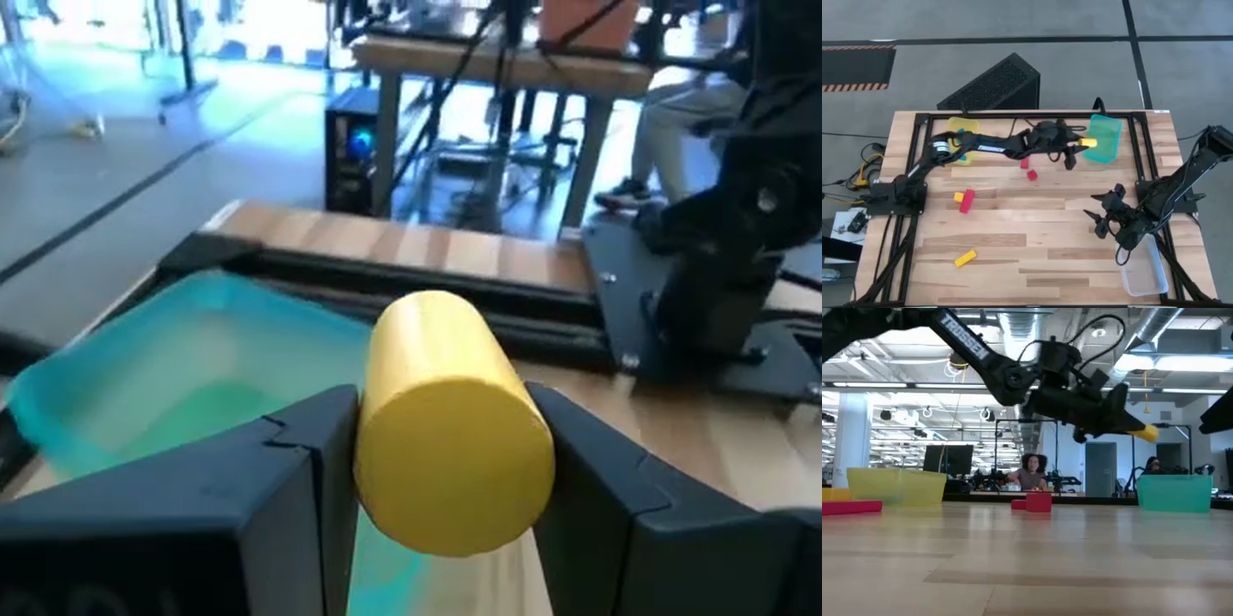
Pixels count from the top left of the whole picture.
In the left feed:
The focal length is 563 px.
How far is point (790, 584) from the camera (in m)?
0.041
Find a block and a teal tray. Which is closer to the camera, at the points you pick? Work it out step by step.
Block: at (452, 424), depth ≈ 8.4 cm
Teal tray: at (198, 372), depth ≈ 31.5 cm
Comparison: 8.4 < 31.5
Closer to the camera: block
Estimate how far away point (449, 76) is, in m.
1.479
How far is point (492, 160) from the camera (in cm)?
256.5
